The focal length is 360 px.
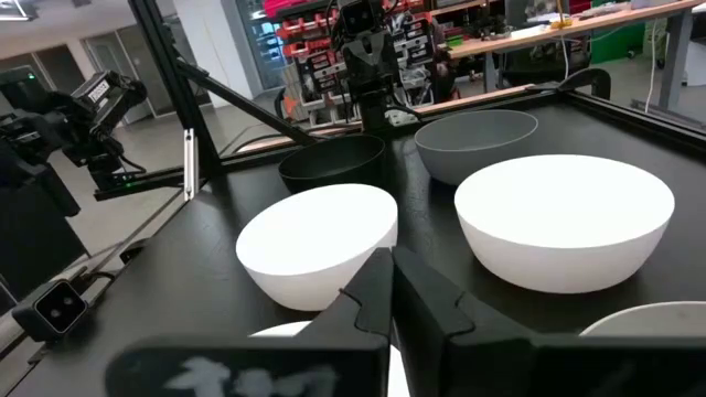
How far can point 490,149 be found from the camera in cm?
42.8

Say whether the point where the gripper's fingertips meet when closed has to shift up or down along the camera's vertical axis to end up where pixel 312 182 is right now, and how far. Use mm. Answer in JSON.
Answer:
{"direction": "up", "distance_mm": 43}

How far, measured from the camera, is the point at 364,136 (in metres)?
0.58

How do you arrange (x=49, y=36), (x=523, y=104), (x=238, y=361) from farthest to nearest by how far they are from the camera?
(x=49, y=36)
(x=523, y=104)
(x=238, y=361)

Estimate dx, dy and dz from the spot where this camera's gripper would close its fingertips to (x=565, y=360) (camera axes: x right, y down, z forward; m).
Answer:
(0.010, -0.003, -0.074)

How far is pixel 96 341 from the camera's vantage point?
1.139 feet

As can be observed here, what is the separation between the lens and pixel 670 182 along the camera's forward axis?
37.6cm

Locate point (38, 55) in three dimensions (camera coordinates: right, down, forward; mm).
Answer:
(-3783, -1750, 4234)

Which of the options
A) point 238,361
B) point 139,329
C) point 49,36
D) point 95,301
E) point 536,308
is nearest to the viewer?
point 238,361

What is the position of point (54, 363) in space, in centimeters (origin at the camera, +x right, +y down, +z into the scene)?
(-28.4, 15.3, 33.5)

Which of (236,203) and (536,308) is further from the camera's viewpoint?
(236,203)

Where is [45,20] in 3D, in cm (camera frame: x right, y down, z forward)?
(-362.4, -213.4, 416.2)

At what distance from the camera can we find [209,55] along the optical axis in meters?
4.88

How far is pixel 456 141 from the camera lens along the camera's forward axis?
576 millimetres

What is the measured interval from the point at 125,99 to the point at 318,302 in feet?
2.66

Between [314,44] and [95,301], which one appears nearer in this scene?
[95,301]

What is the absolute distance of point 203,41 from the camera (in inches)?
189.07

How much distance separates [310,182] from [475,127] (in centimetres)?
28.6

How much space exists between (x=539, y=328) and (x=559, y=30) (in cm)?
256.7

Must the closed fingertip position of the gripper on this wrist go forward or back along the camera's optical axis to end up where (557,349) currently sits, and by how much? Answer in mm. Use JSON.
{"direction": "back", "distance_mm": 75}

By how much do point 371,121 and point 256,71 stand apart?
189.76 inches

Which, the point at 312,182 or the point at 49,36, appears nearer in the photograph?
the point at 312,182

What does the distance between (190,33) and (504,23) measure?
4.06m

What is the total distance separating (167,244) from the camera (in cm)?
50.4

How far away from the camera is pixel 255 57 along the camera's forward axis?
493.7cm

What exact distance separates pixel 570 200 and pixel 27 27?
588.0 cm

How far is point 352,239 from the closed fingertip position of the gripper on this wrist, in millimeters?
279
